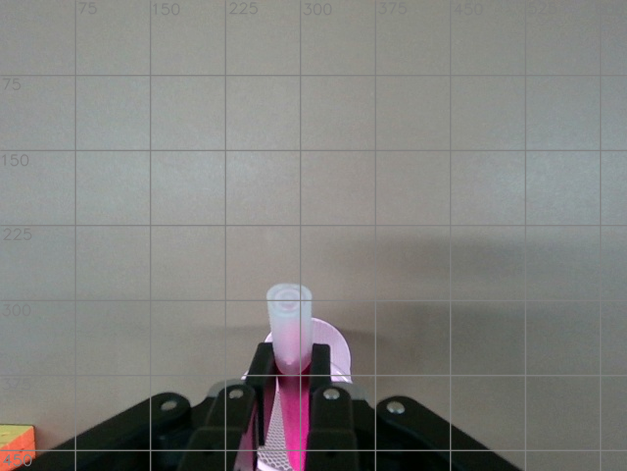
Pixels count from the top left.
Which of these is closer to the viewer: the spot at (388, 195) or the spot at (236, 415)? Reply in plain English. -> I'd say the spot at (236, 415).
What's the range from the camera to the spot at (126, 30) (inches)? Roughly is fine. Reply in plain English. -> I'd say 13 inches.
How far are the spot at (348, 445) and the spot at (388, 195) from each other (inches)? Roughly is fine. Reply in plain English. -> It comes to 10 inches.
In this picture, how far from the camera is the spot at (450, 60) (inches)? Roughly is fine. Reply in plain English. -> Depth: 13 inches.
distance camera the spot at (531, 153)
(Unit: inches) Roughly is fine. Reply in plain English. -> About 13 inches from the camera.
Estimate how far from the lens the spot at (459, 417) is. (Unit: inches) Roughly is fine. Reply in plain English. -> It's 14 inches away.
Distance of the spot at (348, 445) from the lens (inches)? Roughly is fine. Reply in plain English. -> Looks like 3 inches.
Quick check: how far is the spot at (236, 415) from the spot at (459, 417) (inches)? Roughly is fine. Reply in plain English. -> They're about 12 inches apart.
